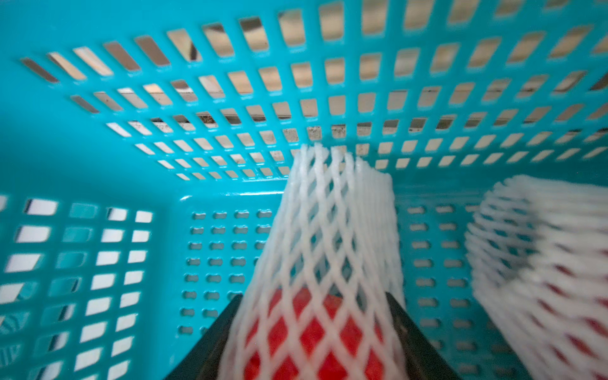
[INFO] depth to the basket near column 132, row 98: 8 cm
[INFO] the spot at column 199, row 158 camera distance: 11 cm
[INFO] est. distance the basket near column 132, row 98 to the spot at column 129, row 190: 6 cm
